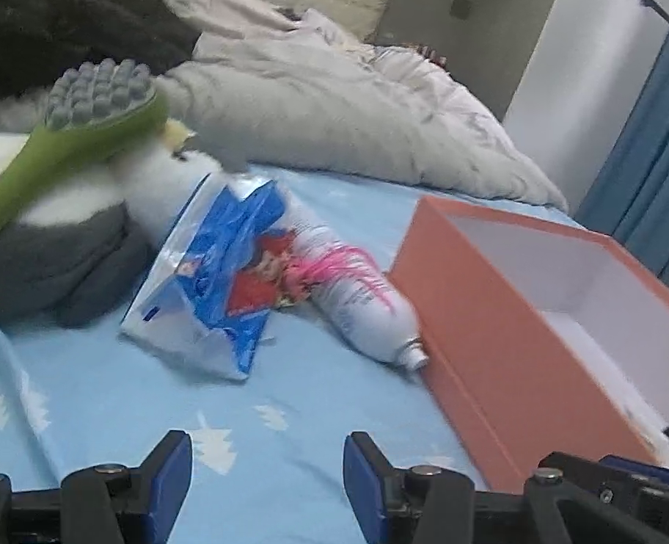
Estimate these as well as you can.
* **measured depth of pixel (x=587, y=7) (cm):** 182
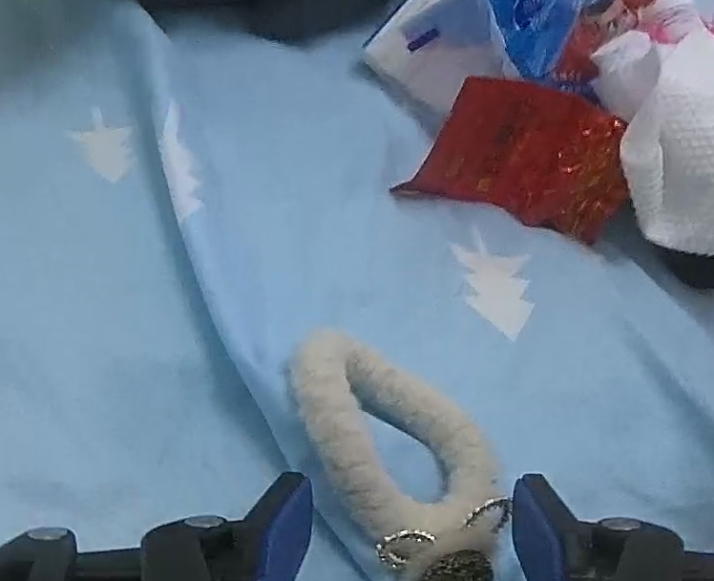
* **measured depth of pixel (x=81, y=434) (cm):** 17
